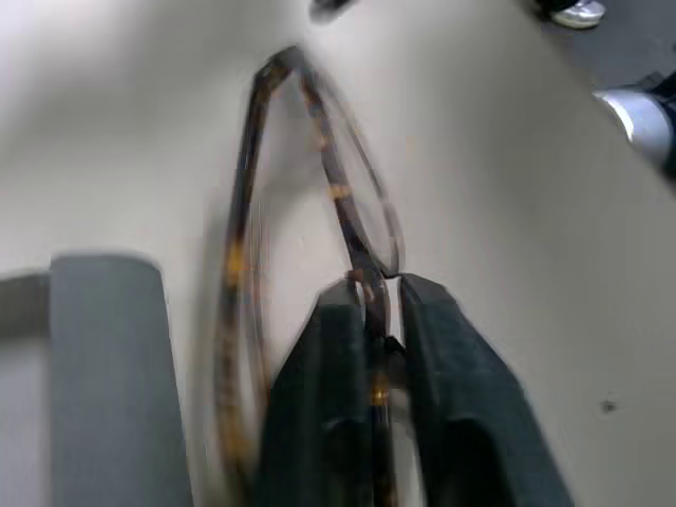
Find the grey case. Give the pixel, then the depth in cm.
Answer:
(107, 370), 8.2 cm

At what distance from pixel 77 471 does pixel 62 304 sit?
3.1cm

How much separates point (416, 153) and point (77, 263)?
0.10m

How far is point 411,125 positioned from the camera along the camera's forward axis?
14.8 centimetres

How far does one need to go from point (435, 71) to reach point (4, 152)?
15.9cm

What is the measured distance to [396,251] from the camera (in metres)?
0.12

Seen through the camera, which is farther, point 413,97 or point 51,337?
point 413,97

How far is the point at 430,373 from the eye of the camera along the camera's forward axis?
6.5cm

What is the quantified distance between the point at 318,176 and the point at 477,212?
52 mm

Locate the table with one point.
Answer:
(507, 190)

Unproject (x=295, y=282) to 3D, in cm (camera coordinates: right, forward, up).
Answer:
(-1.3, 12.2, -0.8)

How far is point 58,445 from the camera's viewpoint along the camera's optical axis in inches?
2.90

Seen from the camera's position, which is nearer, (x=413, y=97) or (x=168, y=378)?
(x=168, y=378)

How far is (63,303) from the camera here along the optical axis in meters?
0.08

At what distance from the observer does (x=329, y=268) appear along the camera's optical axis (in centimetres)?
12.4

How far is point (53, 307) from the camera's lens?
8.2 cm

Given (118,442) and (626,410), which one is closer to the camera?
(118,442)

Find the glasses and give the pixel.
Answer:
(339,192)

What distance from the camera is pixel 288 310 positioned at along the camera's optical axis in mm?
118

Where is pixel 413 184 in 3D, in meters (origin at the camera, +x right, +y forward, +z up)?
(0.024, 0.136, 0.023)
